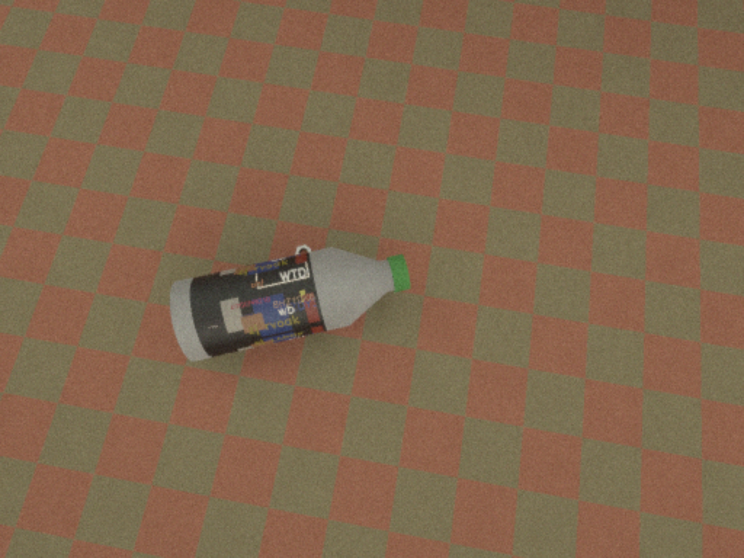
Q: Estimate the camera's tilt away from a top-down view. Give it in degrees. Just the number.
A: 16
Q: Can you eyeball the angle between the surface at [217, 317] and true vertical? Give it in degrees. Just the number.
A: 70
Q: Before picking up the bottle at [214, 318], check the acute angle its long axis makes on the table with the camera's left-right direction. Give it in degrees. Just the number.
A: 13
